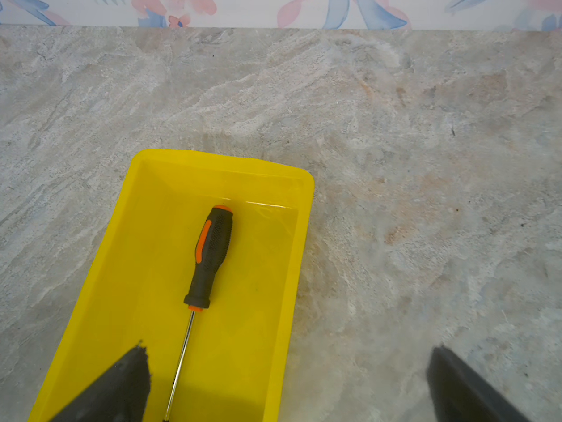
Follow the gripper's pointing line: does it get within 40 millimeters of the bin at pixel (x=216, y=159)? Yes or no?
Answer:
no
